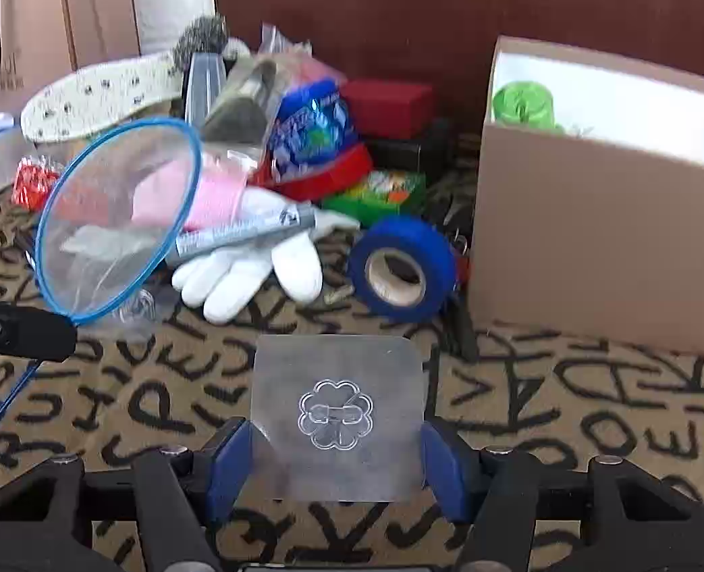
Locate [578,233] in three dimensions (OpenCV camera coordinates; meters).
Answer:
(0.113, -0.027, 0.234)

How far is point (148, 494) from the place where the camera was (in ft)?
0.24

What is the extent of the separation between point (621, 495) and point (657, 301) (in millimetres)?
205

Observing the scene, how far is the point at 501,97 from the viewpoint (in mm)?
338

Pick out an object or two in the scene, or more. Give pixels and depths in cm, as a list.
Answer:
- grey marker pen (243, 234): 31.0 cm
- white glove (250, 268): 30.7 cm

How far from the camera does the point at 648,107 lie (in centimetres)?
40.2

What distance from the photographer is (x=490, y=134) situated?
0.22 metres

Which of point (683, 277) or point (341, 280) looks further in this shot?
point (341, 280)

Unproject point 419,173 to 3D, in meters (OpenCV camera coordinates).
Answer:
(0.053, -0.088, 0.390)

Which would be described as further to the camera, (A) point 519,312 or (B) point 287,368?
(A) point 519,312

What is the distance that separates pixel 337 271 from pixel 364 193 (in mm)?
75

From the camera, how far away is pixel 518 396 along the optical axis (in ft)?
0.76

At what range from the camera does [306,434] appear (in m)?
0.14

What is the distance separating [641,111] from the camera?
408 millimetres

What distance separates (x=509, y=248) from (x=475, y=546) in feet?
0.69

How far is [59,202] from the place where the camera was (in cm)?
20.0

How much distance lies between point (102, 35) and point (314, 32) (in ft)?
0.78
